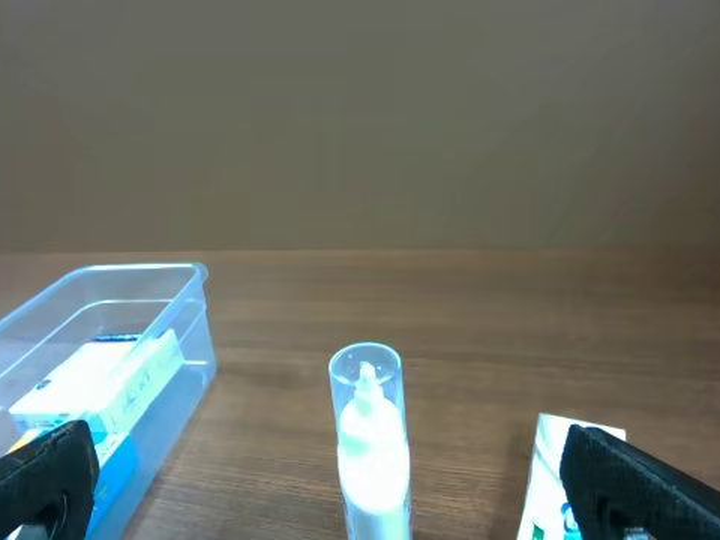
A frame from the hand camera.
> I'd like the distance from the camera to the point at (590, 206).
roughly 55.4 cm
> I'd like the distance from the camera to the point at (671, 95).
roughly 48.6 cm
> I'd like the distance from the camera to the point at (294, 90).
roughly 55.1 cm
